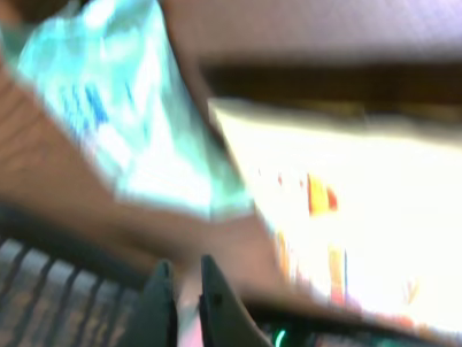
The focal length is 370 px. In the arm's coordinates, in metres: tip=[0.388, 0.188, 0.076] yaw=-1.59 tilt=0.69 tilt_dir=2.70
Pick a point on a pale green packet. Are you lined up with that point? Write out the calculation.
Pale green packet: pixel (92, 59)
Spot straight below the gripper: (252, 62)
Error right in the image ≈ -0.047 m
Error up in the image ≈ 0.012 m
Image right, in the arm's axes = (cos(yaw), sin(yaw)) = (cos(-1.59), sin(-1.59)) = (-0.019, -1.000)
Image up, in the arm's axes = (-sin(yaw), cos(yaw)) = (1.000, -0.019)
Move = error right × image right + error up × image up = -0.047 × (-0.019, -1.000) + 0.012 × (1.000, -0.019) = (0.013, 0.047) m
Target = tip + move = (0.388, 0.188) + (0.013, 0.047) = (0.401, 0.235) m
Length of the move = √(0.013² + 0.047²) = 0.049 m
Lined up (within 0.02 m)? 0.049 ≥ 0.02, so no
